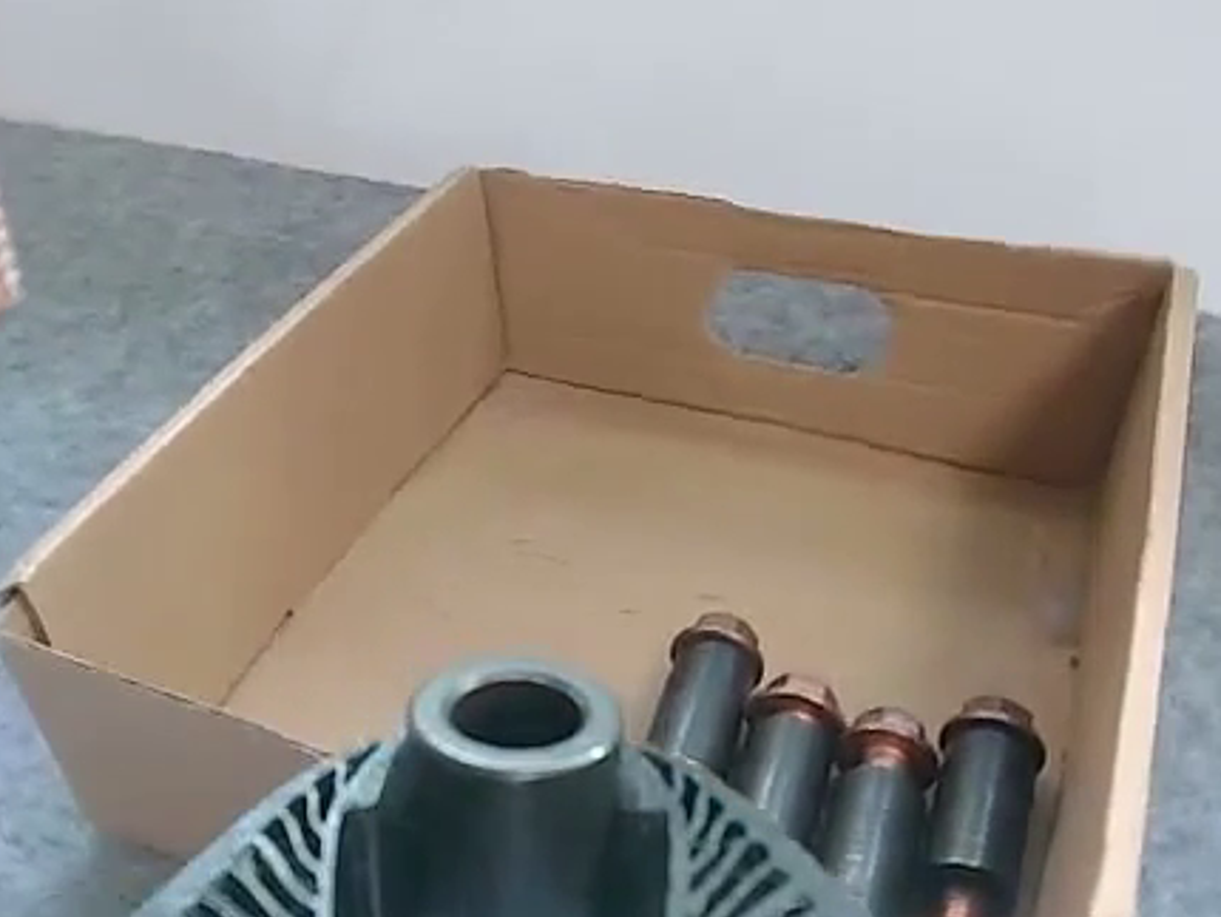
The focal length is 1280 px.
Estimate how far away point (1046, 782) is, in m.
0.268
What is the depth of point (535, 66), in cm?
45.0
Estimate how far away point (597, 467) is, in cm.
36.3
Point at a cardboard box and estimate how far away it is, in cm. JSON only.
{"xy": [501, 444], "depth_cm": 37.2}
